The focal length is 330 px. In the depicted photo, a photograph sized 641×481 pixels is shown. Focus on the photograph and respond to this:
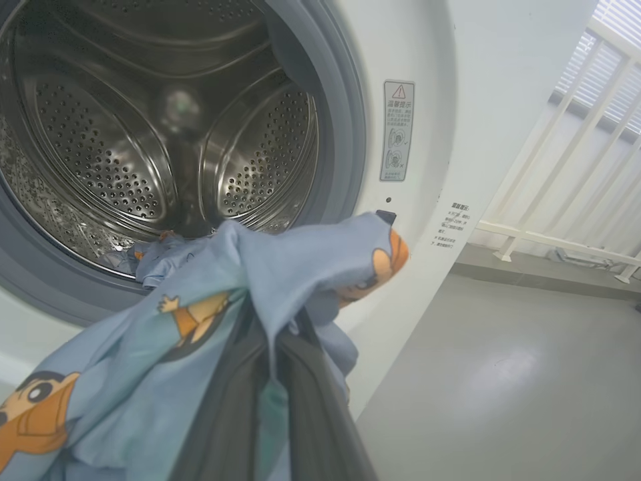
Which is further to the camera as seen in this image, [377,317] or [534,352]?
[534,352]

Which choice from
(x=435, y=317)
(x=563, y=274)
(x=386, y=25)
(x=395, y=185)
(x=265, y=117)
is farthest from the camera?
(x=563, y=274)

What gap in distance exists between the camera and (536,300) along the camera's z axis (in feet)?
4.630

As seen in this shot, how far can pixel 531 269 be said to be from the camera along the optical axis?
1.505 metres

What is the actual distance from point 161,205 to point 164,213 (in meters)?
0.016

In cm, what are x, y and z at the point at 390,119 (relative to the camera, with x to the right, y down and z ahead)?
(5.5, -9.6, 26.6)

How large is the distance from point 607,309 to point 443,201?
177.4 cm

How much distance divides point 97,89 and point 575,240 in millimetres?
1903

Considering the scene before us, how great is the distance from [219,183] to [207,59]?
0.660 feet

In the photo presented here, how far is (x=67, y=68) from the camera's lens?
41.6 centimetres

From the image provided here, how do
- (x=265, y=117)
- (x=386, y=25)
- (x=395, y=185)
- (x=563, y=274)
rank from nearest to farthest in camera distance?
(x=386, y=25), (x=395, y=185), (x=265, y=117), (x=563, y=274)

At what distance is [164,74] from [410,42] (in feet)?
1.252

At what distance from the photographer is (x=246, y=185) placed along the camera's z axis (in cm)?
59.8

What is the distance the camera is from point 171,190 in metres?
0.552

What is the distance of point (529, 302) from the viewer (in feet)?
4.536

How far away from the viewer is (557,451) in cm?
77.7

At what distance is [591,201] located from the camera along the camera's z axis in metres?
1.485

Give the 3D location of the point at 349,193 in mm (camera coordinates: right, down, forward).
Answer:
(24, -40, 287)

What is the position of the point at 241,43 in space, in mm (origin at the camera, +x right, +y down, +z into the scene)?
(-116, -292, 466)

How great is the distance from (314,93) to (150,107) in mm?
352

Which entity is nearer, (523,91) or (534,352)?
(523,91)

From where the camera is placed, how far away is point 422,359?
0.892 m

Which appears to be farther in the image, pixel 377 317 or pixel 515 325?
pixel 515 325
